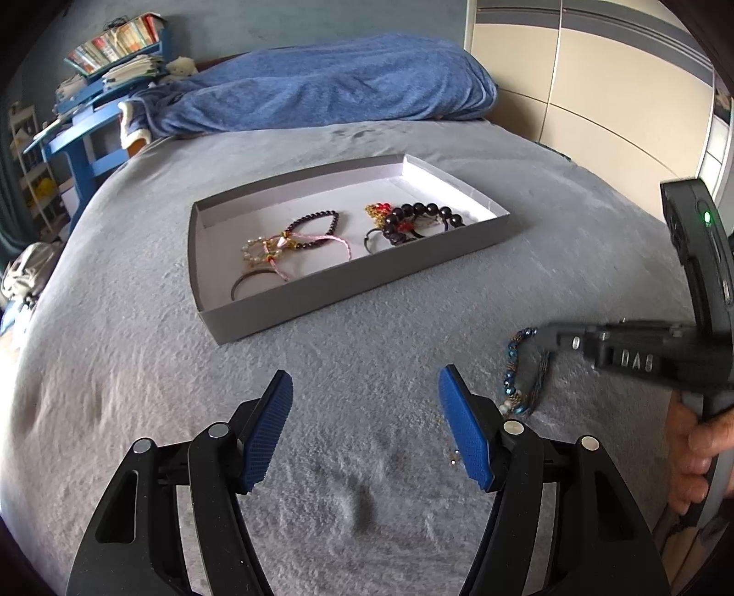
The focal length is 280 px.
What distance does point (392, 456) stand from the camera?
13.4 cm

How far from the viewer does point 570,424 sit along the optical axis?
13.9 cm

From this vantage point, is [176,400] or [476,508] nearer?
[476,508]

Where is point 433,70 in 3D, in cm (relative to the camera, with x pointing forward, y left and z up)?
(74.5, -24.1, 84.5)

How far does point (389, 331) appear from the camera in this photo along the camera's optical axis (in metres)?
0.194

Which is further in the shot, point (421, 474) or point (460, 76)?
point (460, 76)

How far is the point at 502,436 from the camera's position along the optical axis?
70 millimetres

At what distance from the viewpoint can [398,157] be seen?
1.189ft

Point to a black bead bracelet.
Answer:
[413, 220]

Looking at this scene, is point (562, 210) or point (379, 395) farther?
point (562, 210)

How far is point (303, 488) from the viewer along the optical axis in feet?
0.392

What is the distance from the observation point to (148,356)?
16.7cm

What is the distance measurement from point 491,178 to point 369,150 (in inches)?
9.36

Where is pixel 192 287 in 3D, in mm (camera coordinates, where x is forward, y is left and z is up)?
(169, 121, 11)

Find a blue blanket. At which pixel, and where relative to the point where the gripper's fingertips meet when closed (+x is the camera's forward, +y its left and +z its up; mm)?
[330,87], offset (604, 122, 753)

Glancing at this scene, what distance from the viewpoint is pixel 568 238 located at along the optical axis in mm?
303

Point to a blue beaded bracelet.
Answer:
(520, 376)

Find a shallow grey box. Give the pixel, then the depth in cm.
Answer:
(358, 286), 20.9 cm

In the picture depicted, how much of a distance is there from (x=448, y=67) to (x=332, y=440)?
1.155m

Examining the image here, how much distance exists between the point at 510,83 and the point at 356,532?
199.4 centimetres

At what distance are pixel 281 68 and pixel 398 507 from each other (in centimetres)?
125.6
